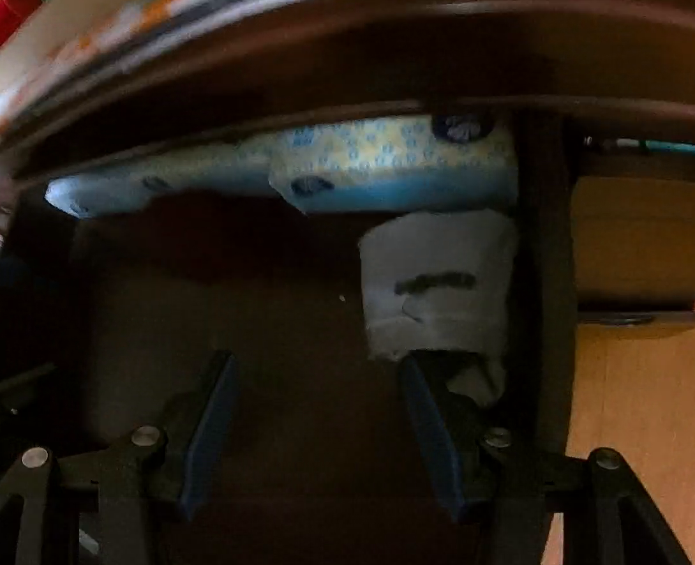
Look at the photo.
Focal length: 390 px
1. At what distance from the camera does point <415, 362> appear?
12 cm, roughly.
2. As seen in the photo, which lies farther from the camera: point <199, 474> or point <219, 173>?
Probably point <219, 173>.
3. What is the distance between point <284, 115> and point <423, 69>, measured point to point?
approx 6 cm
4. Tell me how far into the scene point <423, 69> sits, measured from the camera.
Estimated at 10 cm.
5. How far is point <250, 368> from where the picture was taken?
Depth: 23 cm.
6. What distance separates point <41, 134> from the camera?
Roughly 14 cm.
